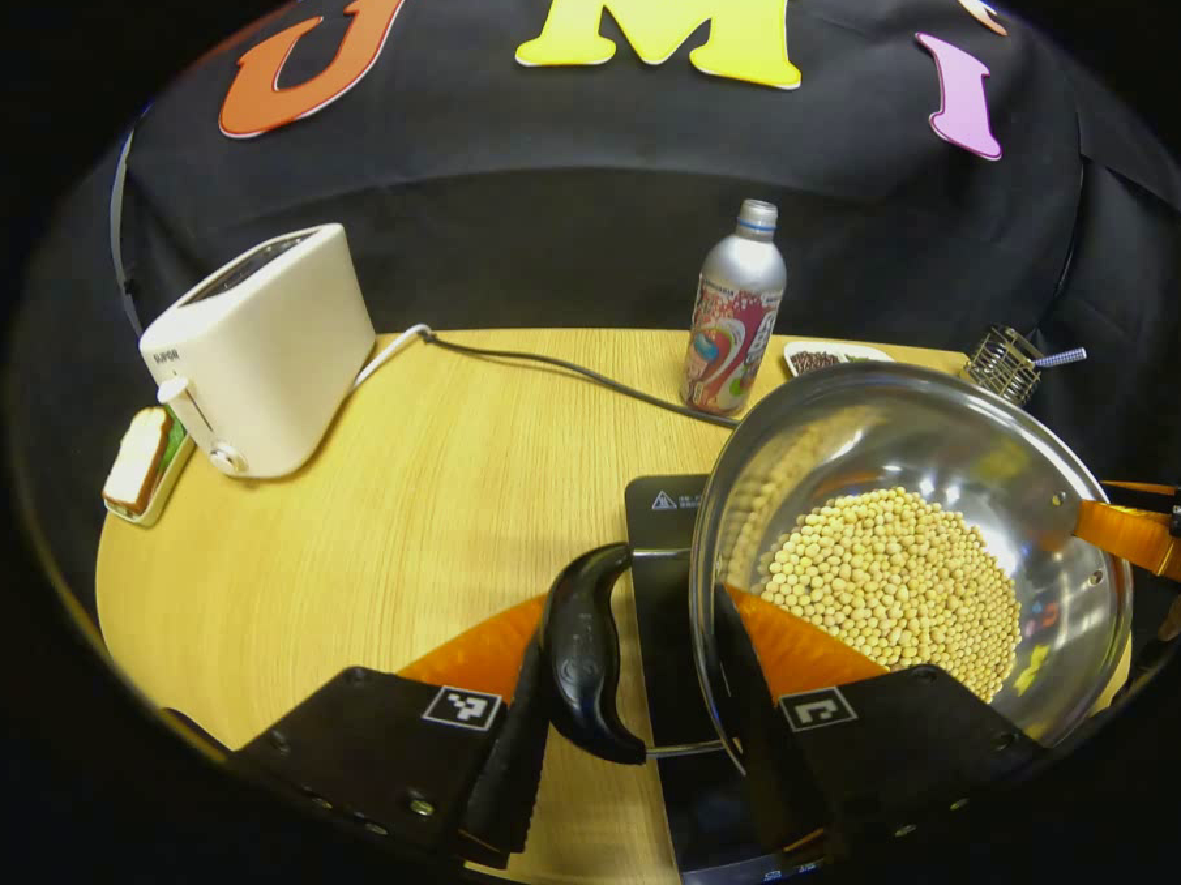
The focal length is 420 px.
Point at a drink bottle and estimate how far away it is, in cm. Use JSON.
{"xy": [736, 310], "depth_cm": 26.5}
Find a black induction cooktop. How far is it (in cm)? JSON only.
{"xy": [663, 508], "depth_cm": 19.7}
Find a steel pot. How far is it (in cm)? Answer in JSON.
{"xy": [996, 466], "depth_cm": 19.9}
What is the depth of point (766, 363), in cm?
40.0
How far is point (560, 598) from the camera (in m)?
0.116
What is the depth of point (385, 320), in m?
0.468
